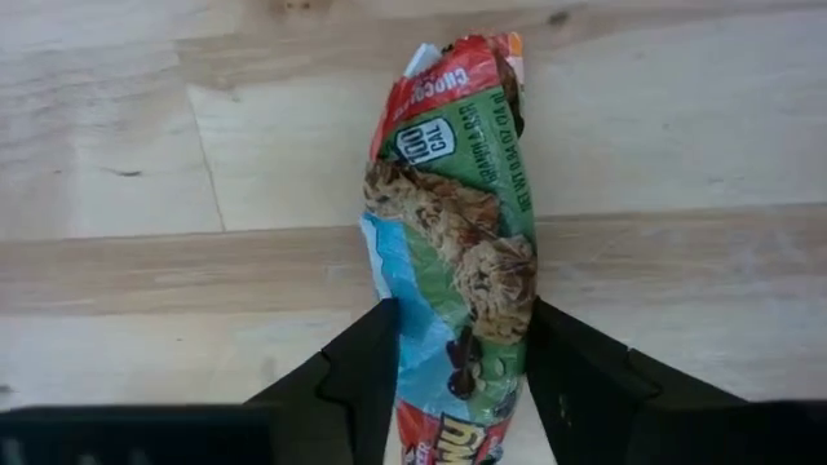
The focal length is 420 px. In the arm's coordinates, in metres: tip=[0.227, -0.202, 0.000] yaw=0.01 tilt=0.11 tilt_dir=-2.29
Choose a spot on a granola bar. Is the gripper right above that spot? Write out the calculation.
Granola bar: at (452, 277)
Going straight down, the gripper lands at: (455, 310)
Gap right in the image ≈ -0.002 m
Gap up in the image ≈ 0.018 m
Image right, in the arm's axes = (cos(yaw), sin(yaw)) = (cos(0.01), sin(0.01)) = (1.000, 0.010)
Image up, in the arm's axes = (-sin(yaw), cos(yaw)) = (-0.010, 1.000)
Move = gap right × image right + gap up × image up = -0.002 × (1.000, 0.010) + 0.018 × (-0.010, 1.000) = (-0.002, 0.018) m
Goal = tip + move = (0.227, -0.202) + (-0.002, 0.018) = (0.225, -0.184) m
Length of the move = √((-0.002)² + 0.018²) = 0.018 m
Lined up (within 0.02 m)? 0.018 < 0.02, so yes
